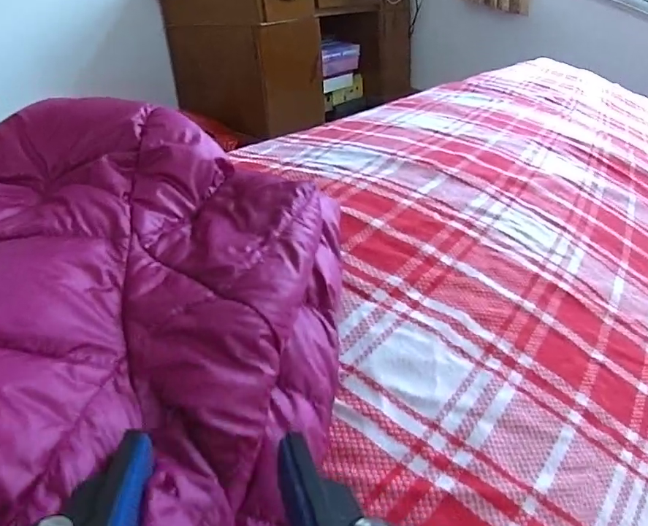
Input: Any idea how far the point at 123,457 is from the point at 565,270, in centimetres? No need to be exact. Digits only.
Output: 30
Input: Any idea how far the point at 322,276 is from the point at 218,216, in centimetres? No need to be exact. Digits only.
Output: 5
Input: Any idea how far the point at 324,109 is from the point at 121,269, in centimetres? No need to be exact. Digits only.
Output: 180
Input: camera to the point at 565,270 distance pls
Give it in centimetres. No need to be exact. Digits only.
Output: 29
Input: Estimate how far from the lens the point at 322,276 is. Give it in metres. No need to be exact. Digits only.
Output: 0.19
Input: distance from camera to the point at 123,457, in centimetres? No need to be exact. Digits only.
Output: 9
